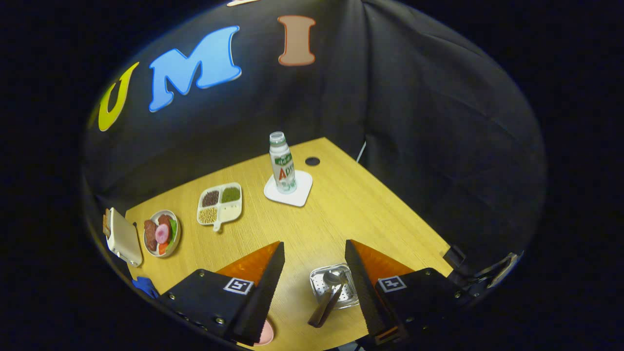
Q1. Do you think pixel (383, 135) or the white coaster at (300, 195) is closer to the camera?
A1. Pretty sure it's the white coaster at (300, 195).

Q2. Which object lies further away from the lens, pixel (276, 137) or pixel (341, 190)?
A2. My answer is pixel (341, 190).

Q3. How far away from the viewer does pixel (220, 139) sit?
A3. Close to 47.5 cm.

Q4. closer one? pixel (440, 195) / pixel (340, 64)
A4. Closer: pixel (340, 64)

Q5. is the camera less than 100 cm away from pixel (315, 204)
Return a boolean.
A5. true

